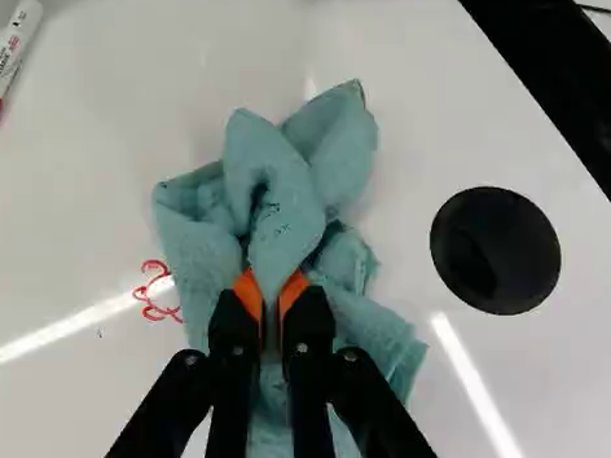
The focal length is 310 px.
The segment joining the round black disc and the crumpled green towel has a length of 19.9 centimeters.
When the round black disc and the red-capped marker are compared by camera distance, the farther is the red-capped marker.
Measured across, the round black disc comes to 9.1 centimeters.
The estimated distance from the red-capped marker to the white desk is 15.0 centimeters.
